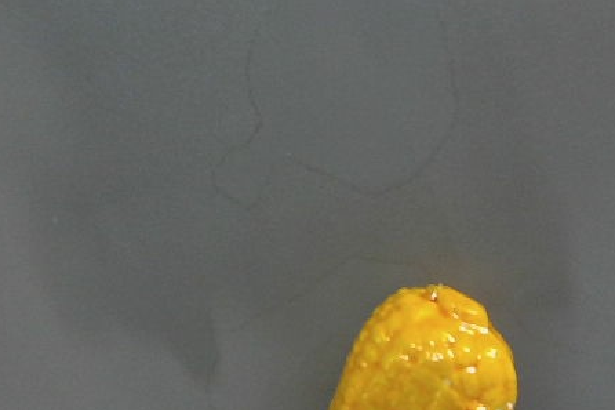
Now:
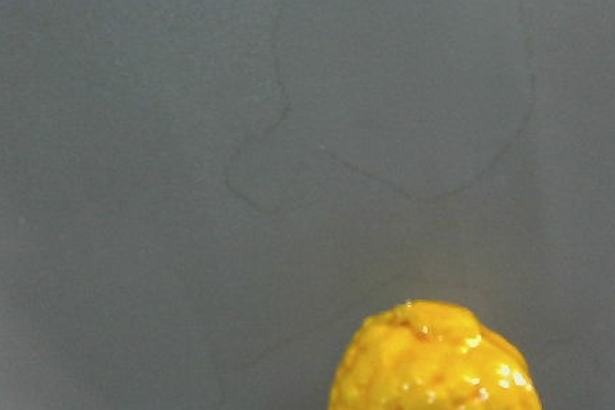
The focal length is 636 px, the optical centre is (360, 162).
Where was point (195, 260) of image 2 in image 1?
[191, 247]
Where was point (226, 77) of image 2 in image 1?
[211, 101]
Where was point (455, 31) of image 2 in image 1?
[392, 57]
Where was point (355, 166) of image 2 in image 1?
[316, 168]
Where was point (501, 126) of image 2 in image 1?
[432, 132]
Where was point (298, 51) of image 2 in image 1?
[267, 79]
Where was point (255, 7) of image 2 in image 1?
[232, 45]
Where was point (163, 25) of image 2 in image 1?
[160, 62]
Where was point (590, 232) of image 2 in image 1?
[509, 216]
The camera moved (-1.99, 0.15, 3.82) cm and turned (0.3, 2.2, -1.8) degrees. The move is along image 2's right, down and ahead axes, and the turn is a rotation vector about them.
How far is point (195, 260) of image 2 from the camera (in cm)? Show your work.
In image 1: (191, 247)
Lens distortion: small
Corrected for the turn = (191, 247) rotated by (-0.3, -2.2, 1.8) degrees = (162, 246)
Disparity in x = 162 - 195 = -33 px
Pixels from centre = 162 - 360 = -198 px
Depth = (focal length * move right - pixels from centre * move ahead) / disparity = (636 * (-1.99) - (-198) * 3.82) / (-33) = (-1265.64 - (-756.36)) / (-33) = -509.28 / (-33) = 15.4 cm
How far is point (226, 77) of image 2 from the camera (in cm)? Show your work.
In image 1: (211, 101)
Lens distortion: small
Corrected for the turn = (211, 101) rotated by (-0.3, -2.2, 1.8) degrees = (187, 99)
Disparity in x = 187 - 226 = -39 px
Pixels from centre = 187 - 360 = -173 px
Depth = (focal length * move right - pixels from centre * move ahead) / disparity = (636 * (-1.99) - (-173) * 3.82) / (-39) = (-1265.64 - (-660.86)) / (-39) = -604.78 / (-39) = 15.5 cm
